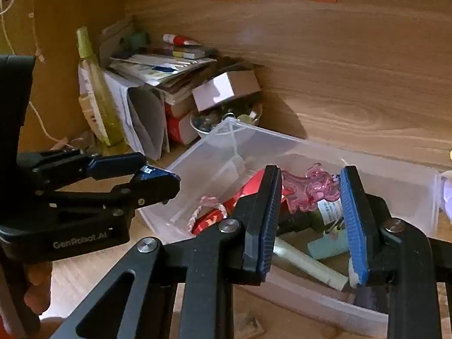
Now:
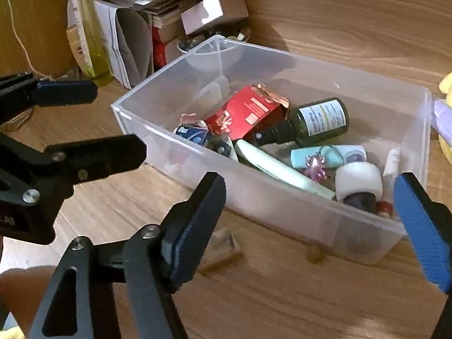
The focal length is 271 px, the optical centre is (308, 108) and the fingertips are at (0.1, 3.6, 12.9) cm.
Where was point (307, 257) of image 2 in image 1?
[323, 334]
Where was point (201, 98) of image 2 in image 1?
[218, 178]
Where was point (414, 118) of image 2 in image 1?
[424, 195]
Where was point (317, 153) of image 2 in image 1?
[332, 240]
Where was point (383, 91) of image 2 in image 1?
[394, 168]
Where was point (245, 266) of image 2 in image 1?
out of view
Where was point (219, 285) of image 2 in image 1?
out of view
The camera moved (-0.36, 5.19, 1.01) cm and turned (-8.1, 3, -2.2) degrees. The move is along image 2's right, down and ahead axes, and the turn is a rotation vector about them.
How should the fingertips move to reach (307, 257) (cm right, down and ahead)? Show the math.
In image 1: (323, 334)
Lens distortion: too large to triangulate
Depth ≈ 18.7 cm
Right of the camera ≈ 0.0 cm
Down from the camera ≈ 11.6 cm
From the fingertips = (right, down, depth) - fingertips = (0.0, 11.6, 18.7) - (0.1, 3.6, 12.9) = (-0.1, 8.0, 5.8) cm
Between the fingers? no
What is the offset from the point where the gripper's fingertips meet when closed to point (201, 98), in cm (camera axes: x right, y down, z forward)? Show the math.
In image 1: (218, 178)
Lens distortion: too large to triangulate
Depth ≈ 31.5 cm
Right of the camera ≈ -13.1 cm
Down from the camera ≈ -1.3 cm
From the fingertips = (right, down, depth) - fingertips = (-13.1, -1.3, 31.5) - (0.1, 3.6, 12.9) = (-13.2, -4.9, 18.6) cm
Between the fingers? no
